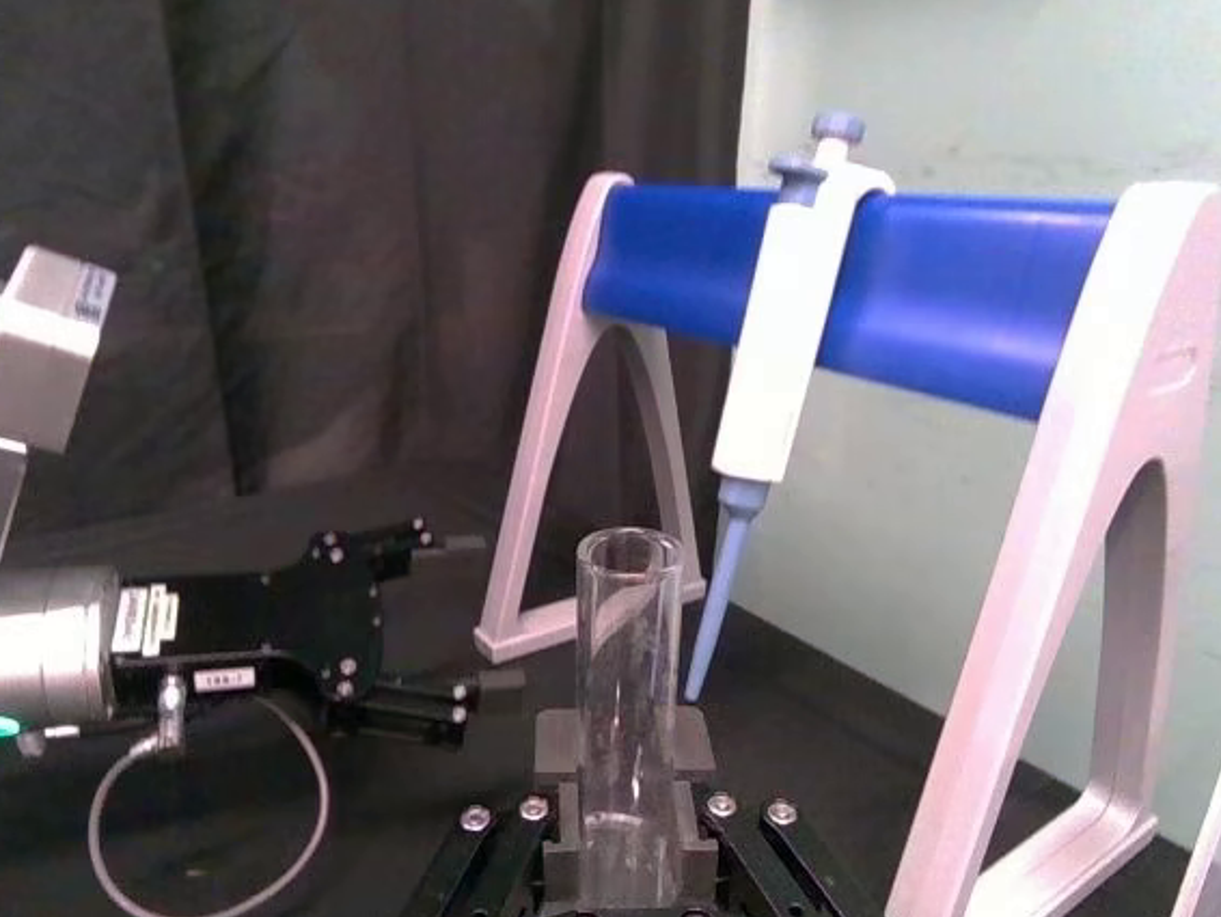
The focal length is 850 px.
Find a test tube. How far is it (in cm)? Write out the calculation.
Location: (607, 769)
Endpoints: (578, 717), (671, 717)
Size in the image = 671 - 578 = 93 px
Real size: about 1.5 cm
Distance from the camera = focal length * real size / size in the image = 850 * 1.5 / 93 = 13.7 cm
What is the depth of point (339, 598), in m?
0.343
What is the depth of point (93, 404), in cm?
66.0
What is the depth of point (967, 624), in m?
0.791
